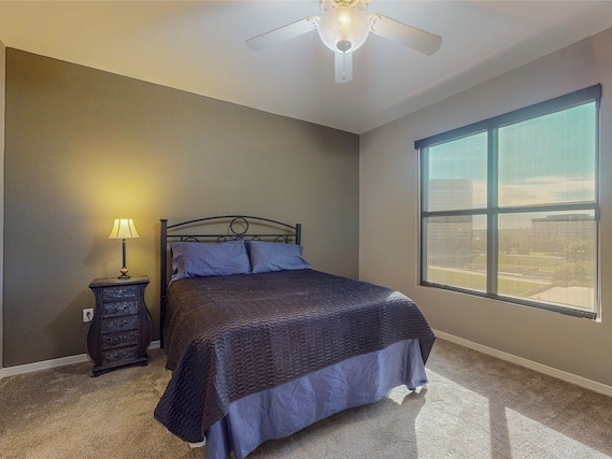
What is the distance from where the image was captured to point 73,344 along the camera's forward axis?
8.12 feet

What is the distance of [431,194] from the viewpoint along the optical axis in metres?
3.45

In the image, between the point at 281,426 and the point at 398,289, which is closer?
the point at 281,426

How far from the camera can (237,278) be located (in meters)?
2.59

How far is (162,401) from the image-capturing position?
1.33 metres

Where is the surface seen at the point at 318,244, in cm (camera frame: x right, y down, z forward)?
(18, 21, 402)

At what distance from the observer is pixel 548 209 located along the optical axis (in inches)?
98.3

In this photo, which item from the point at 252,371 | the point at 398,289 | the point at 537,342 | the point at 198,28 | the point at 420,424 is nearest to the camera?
the point at 252,371

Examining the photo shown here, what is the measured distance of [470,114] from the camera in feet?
9.82

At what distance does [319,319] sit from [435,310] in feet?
7.19

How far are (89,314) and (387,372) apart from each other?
2.57 metres

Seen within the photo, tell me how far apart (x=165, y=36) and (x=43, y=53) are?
3.74 feet

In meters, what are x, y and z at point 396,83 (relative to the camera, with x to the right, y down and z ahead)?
(0.90, -1.46, 2.89)

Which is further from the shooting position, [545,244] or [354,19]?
[545,244]

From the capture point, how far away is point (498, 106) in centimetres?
277

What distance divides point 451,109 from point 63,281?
4.15m

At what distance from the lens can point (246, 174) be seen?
341cm

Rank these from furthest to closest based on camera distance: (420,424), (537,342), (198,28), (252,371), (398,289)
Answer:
(398,289) > (537,342) > (198,28) > (420,424) > (252,371)

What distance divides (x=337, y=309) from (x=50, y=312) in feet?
8.13

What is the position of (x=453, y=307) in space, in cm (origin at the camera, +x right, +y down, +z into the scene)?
(157, 84, 312)

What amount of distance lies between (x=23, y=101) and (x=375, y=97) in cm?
325

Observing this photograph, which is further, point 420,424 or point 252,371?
point 420,424

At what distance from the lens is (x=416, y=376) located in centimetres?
207
